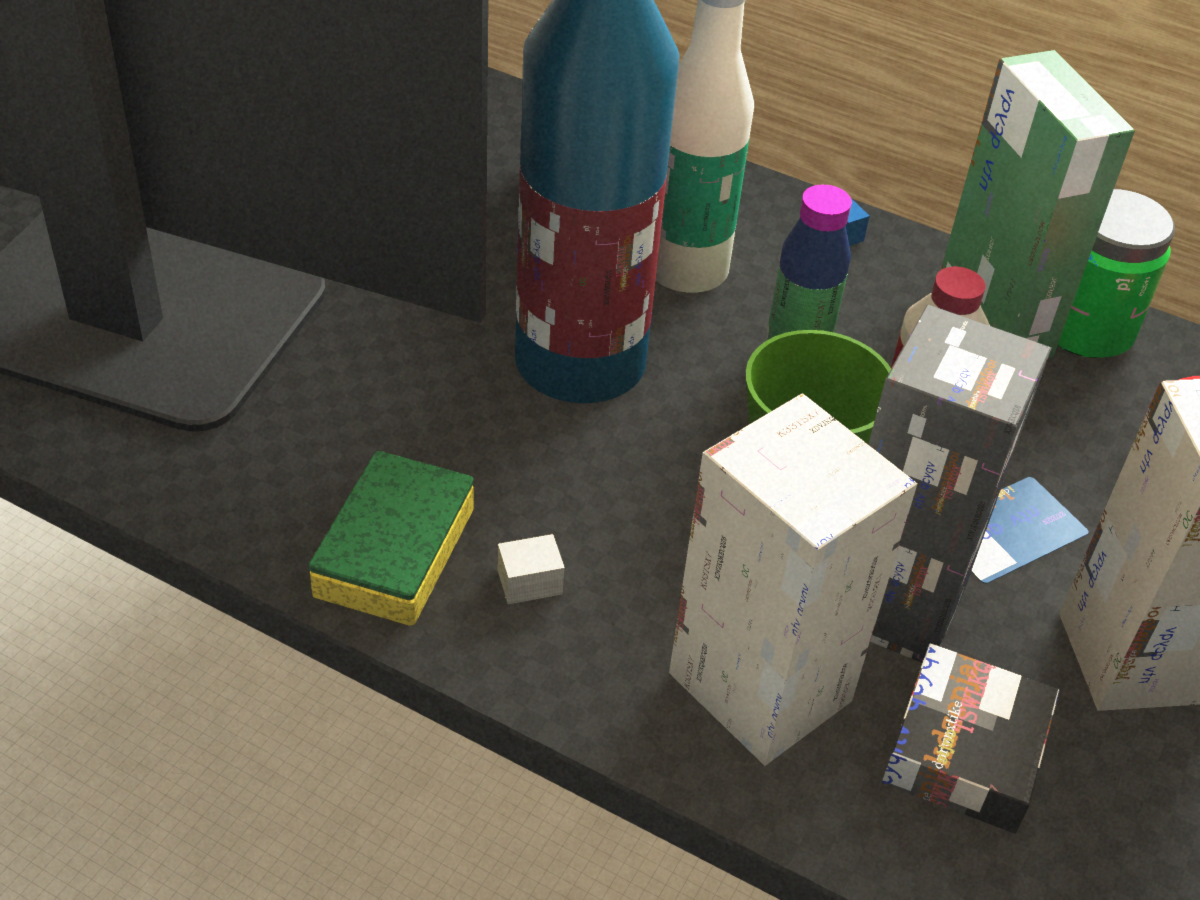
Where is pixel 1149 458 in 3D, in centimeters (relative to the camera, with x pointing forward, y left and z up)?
(79.3, -27.9, -0.4)

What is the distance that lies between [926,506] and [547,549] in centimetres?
22.0

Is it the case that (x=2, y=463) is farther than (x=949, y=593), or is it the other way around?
(x=2, y=463)

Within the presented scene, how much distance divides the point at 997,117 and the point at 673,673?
0.42 meters

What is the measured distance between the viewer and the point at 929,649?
0.85 metres

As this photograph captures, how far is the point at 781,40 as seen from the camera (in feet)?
4.87

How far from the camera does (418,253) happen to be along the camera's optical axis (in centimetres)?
91.4

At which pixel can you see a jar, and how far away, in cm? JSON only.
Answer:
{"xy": [1119, 277], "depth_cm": 101.6}

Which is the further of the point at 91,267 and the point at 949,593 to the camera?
the point at 91,267

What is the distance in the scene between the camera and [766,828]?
0.80 m

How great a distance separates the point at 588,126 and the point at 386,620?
298mm

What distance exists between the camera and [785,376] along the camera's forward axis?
0.97 m

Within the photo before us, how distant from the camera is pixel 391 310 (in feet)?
3.50

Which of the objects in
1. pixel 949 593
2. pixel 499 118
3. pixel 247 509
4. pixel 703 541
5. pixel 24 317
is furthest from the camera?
pixel 499 118

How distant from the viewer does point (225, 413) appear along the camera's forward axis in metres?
0.97

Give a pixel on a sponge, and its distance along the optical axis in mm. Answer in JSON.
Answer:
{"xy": [392, 538], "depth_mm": 885}

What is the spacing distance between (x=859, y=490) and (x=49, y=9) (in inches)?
20.01

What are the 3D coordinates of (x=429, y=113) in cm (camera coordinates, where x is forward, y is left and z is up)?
(84.1, 9.2, 18.1)

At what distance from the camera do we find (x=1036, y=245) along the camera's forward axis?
991mm
